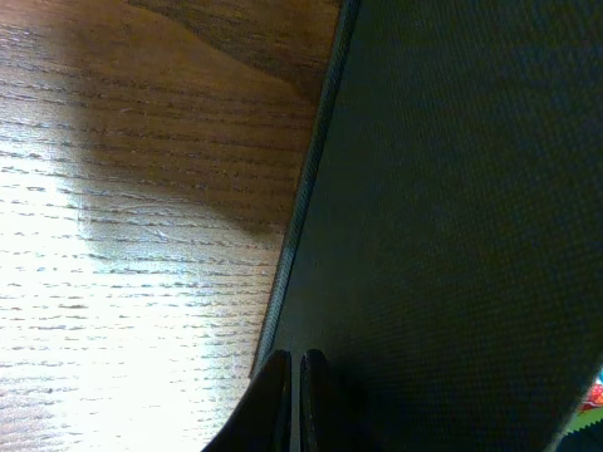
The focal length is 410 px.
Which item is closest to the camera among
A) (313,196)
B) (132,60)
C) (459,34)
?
(459,34)

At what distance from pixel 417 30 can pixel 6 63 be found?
0.266 ft

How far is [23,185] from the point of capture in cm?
9.1

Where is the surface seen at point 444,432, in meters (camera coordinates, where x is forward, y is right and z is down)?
(0.064, 0.022, 0.032)

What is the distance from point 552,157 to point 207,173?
77 millimetres

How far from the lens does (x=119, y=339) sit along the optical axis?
0.377 feet

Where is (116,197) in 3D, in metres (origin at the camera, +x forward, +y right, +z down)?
(0.099, -0.045, -0.007)

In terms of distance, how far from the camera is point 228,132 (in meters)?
0.101

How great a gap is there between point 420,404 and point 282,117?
0.073 m

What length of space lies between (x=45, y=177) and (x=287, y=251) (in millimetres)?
64

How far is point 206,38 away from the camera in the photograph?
0.091 metres

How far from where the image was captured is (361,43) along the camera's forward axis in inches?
3.62

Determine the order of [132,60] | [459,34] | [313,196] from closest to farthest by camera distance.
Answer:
[459,34]
[132,60]
[313,196]

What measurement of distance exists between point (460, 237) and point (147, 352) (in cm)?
9.7

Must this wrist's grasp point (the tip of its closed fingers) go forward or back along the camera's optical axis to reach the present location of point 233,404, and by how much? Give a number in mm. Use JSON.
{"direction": "forward", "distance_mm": 45}

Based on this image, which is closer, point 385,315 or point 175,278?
point 385,315

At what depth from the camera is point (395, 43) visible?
0.081 m

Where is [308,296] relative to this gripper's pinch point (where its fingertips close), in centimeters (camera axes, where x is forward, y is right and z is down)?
(1.4, 0.5, -1.5)

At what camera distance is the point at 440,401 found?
6.5 centimetres

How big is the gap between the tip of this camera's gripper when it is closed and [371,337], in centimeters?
2.4

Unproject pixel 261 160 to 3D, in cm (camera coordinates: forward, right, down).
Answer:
(10.7, -1.0, -1.7)

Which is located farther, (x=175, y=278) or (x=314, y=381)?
(x=175, y=278)

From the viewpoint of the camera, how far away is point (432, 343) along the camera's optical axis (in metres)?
0.067

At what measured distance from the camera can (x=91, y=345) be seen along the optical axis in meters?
0.113

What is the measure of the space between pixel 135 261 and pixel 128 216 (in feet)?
0.043

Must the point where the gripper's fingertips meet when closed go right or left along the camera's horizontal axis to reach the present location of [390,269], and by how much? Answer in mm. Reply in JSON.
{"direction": "right", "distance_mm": 20}

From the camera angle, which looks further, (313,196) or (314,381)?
(313,196)
